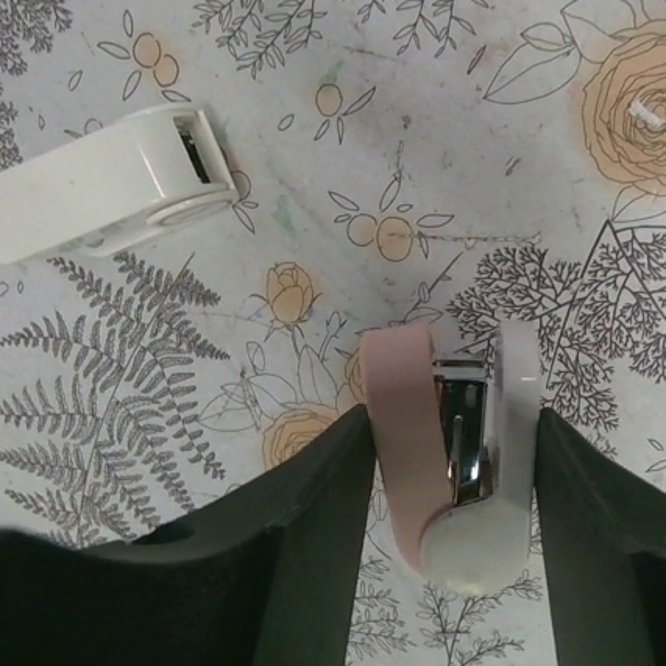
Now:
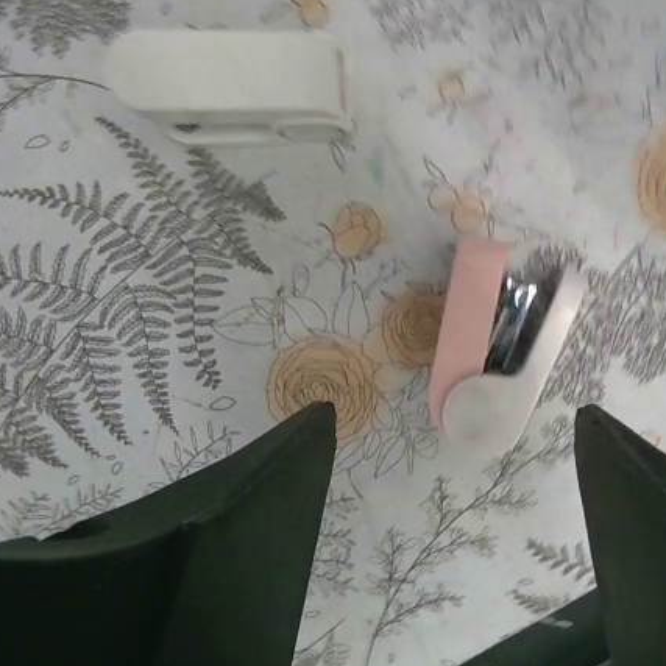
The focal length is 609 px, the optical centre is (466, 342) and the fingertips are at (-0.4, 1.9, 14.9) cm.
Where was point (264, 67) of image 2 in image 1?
[100, 174]
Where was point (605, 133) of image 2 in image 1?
[524, 85]
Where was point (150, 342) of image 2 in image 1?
[155, 447]
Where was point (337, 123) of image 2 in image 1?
[207, 199]
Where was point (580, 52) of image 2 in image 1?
out of view
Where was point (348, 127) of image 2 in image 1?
[224, 195]
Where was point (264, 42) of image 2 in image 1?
[98, 145]
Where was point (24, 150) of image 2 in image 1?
out of view
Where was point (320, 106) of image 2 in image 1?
[178, 193]
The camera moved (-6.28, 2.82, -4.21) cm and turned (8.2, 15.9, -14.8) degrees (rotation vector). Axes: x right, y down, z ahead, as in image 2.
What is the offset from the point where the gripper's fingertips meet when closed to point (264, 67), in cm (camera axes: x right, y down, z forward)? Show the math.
Match in image 1: (100, 174)
Lens distortion: small
With the camera's turn undone = (100, 174) rotated by (-8.2, -15.9, 14.8) degrees = (-96, 110)
Disparity in x = -96 − 264 = -360 px
Pixels from centre = -96 − 466 = -562 px
Depth = (focal length × move right − pixels from centre × move ahead) ÷ disparity = (609 × (-6.28) − (-562) × (-4.21)) ÷ (-360) = (-3824.52 − 2366.02) ÷ (-360) = -6190.54 ÷ (-360) = 17.2 cm
Right of the camera = (x − centre x) × depth ÷ focal length = (264 − 466) × 17.2 ÷ 609 = -5.7 cm
Down from the camera = (y − centre y) × depth ÷ focal length = (67 − 342) × 17.2 ÷ 609 = -7.8 cm
Offset = (right, down, depth) − fingertips = (-5.7, -7.8, 17.2) − (-0.4, 1.9, 14.9) = (-5.3, -9.7, 2.3) cm
Would the fingertips close on that exact spot? no
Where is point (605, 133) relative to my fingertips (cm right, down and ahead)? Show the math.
Match in image 1: (524, 85)
Lens distortion: small
With the camera's turn undone = (524, 85) rotated by (-8.2, -15.9, 14.8) degrees = (407, 183)
Disparity in x = 407 − 605 = -198 px
Pixels from centre = 407 − 466 = -59 px
Depth = (focal length × move right − pixels from centre × move ahead) ÷ disparity = (609 × (-6.28) − (-59) × (-4.21)) ÷ (-198) = (-3824.52 − 248.39) ÷ (-198) = -4072.91 ÷ (-198) = 20.6 cm
Right of the camera = (x − centre x) × depth ÷ focal length = (605 − 466) × 20.6 ÷ 609 = 4.7 cm
Down from the camera = (y − centre y) × depth ÷ focal length = (133 − 342) × 20.6 ÷ 609 = -7.1 cm
Offset = (right, down, depth) − fingertips = (4.7, -7.1, 20.6) − (-0.4, 1.9, 14.9) = (5.1, -9.0, 5.7) cm
Would the fingertips close on that exact spot? no
